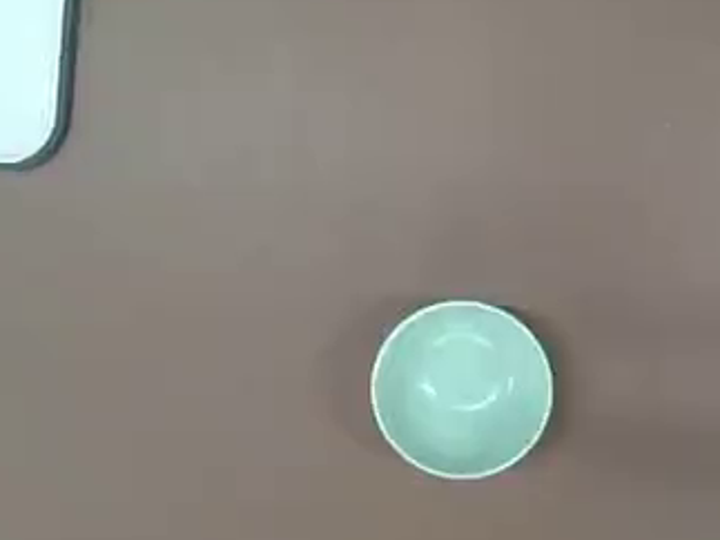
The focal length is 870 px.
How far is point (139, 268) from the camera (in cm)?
61.9
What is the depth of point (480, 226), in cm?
61.4
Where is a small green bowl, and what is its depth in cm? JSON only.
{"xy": [464, 389], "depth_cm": 62.3}
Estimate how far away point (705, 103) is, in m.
0.600
